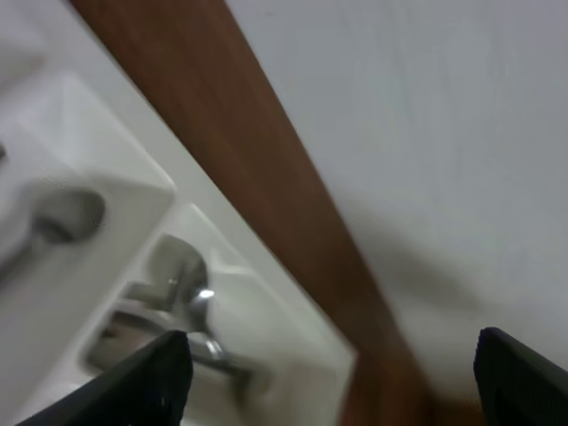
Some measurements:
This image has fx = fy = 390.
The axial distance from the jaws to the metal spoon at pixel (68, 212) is 10.5 centimetres.
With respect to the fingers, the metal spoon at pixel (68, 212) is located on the left.
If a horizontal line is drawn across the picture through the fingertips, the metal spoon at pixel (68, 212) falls above it.
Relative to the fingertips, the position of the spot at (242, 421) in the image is lower.
